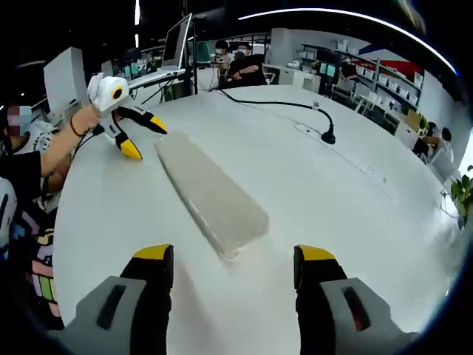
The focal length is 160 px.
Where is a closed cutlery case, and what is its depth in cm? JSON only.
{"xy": [211, 194], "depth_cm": 19.5}
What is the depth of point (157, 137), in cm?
31.8
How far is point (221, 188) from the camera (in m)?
0.203
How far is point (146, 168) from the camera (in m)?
0.236
